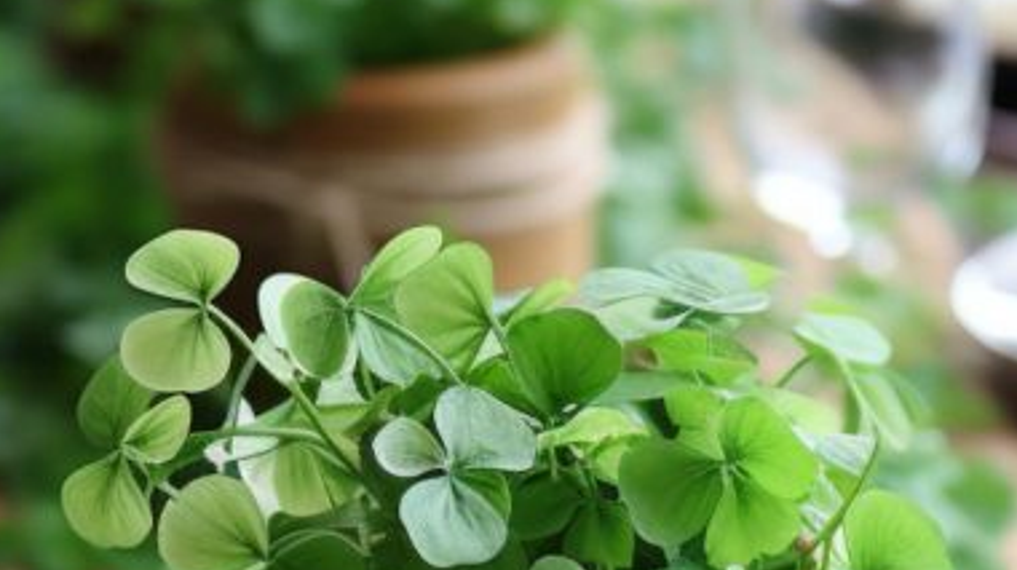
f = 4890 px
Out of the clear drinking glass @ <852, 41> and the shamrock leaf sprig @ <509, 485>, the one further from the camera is the clear drinking glass.
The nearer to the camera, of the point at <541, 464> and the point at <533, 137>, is the point at <541, 464>.
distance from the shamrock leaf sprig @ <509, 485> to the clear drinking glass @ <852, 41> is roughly 0.4 m
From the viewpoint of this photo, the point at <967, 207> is 1.4 m away.
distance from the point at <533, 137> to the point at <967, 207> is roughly 0.2 m
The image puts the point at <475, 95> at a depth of 1.2 m.
